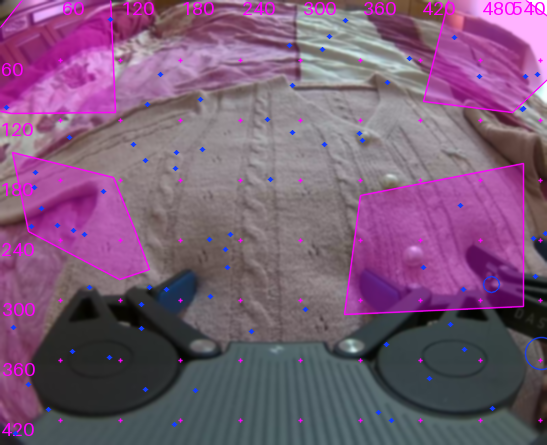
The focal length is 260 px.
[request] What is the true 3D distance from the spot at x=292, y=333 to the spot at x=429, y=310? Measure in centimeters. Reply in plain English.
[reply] Between the spot at x=292, y=333 and the spot at x=429, y=310, the distance is 6.7 centimeters.
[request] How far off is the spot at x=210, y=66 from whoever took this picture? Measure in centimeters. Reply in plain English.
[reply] The distance from the camera to the spot at x=210, y=66 is 42.1 centimeters.
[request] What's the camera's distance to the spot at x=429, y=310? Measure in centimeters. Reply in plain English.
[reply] The depth at the spot at x=429, y=310 is 7.5 centimeters.
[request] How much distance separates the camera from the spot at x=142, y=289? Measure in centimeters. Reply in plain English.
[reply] Along the camera's viewing axis, the spot at x=142, y=289 is 8.5 centimeters out.
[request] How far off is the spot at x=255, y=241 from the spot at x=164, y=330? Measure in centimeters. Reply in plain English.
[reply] The 3D distance between the spot at x=164, y=330 and the spot at x=255, y=241 comes to 9.6 centimeters.
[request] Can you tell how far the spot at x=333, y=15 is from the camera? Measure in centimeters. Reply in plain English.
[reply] The distance between the lens and the spot at x=333, y=15 is 70.0 centimeters.
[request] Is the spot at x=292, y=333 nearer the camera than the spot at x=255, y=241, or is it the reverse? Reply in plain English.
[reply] Measured from the camera, the closer of the spot at x=292, y=333 and the spot at x=255, y=241 is the spot at x=292, y=333.
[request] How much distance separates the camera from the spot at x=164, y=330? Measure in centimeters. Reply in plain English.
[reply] Along the camera's viewing axis, the spot at x=164, y=330 is 6.2 centimeters out.
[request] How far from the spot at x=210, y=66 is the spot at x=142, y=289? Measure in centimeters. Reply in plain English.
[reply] distance from the spot at x=142, y=289 to the spot at x=210, y=66 is roughly 46.0 centimeters
